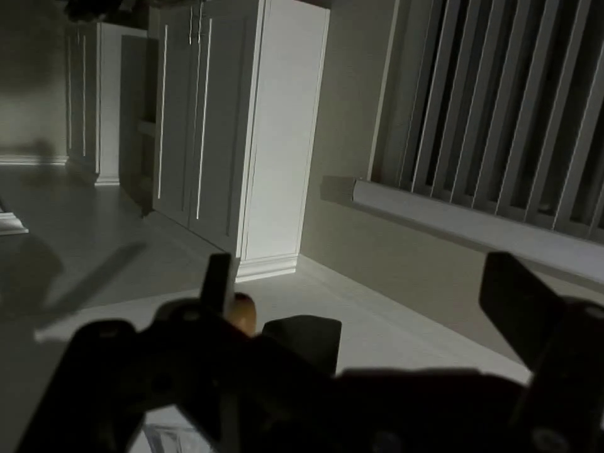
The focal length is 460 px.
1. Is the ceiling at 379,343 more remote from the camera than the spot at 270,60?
No
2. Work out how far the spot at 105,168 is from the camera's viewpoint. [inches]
~123.8 in
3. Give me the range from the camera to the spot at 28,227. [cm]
~206.9 cm
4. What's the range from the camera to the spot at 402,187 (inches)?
~66.0 in
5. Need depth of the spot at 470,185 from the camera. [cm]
~150.6 cm
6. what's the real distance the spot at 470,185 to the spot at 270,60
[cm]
~85.8 cm
